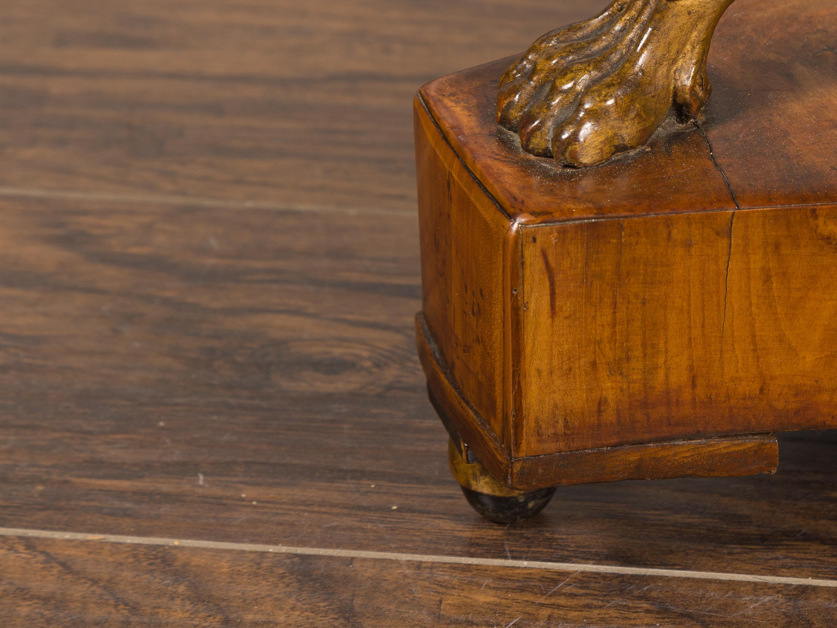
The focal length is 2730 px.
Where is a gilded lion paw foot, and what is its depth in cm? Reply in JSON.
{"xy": [620, 68], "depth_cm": 62.4}
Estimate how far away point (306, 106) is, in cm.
84.9
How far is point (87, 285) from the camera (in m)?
0.76
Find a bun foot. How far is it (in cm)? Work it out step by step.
Location: (493, 491)
Edges: (450, 457), (535, 516)
Size in pixels = sqrt((535 - 450)^2 + (516 - 457)^2) = 103 px
Physical size ≈ 2.5 cm
Distance = focal length * physical size / size in pixels = 2730 * 2.5 / 103 = 66.3 cm
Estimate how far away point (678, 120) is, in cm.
64.3
